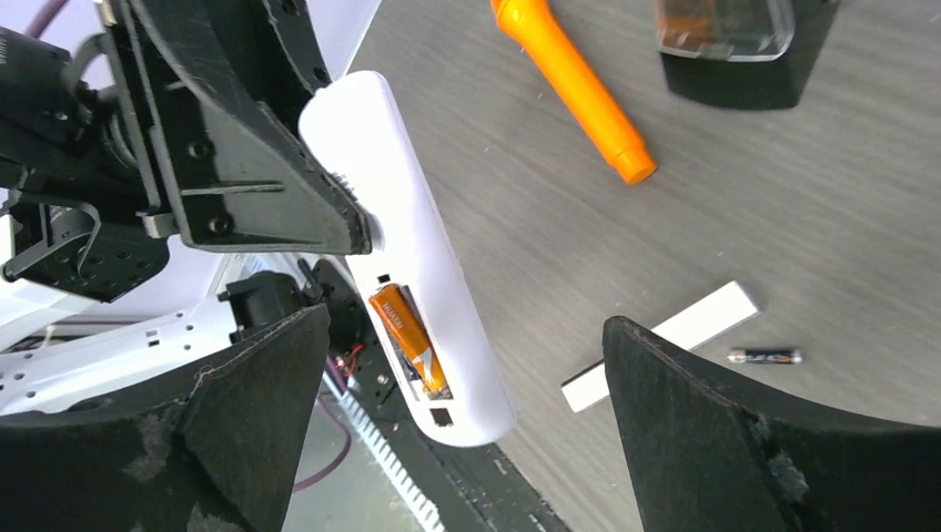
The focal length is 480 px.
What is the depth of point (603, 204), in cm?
40.7
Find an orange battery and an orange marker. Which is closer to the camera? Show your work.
Orange battery: at (390, 305), depth ≈ 16.6 cm
Orange marker: at (527, 22), depth ≈ 42.0 cm
Comparison: 16.6 < 42.0
Closer to the camera: orange battery
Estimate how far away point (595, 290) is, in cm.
40.4
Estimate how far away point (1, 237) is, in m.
0.267
